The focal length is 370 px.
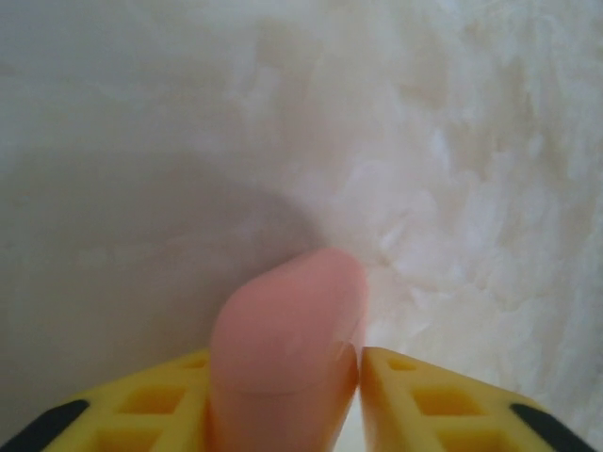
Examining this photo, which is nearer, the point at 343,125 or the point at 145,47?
the point at 145,47

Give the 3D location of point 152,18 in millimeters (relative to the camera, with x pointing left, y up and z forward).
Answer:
(33, 48, 84)

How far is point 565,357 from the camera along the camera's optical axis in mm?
228

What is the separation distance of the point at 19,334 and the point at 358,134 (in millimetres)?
104

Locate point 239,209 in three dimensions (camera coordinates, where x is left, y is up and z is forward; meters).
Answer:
(0.015, 0.005, 0.099)

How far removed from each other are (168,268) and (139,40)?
2.08 inches

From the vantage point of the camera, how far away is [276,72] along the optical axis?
0.10 metres

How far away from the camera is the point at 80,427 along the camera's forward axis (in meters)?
0.05

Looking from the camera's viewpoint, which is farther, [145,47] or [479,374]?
[479,374]

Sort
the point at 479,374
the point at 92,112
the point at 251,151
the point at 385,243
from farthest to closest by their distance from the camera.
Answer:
the point at 479,374 → the point at 385,243 → the point at 251,151 → the point at 92,112

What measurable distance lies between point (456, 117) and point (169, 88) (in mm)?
115

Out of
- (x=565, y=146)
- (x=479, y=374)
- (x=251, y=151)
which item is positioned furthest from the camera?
(x=565, y=146)

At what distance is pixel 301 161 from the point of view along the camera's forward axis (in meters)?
0.11

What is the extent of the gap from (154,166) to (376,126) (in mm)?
75

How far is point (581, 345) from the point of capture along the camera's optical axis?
242mm

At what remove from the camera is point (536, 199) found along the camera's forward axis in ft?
0.64

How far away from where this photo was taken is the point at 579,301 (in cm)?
23.6

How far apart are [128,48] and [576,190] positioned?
251mm

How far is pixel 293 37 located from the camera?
10.5 cm

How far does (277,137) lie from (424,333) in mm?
98

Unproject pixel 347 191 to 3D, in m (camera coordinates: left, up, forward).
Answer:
(-0.017, 0.012, 0.120)

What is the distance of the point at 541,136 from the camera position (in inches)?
7.59

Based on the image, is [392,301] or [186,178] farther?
[392,301]
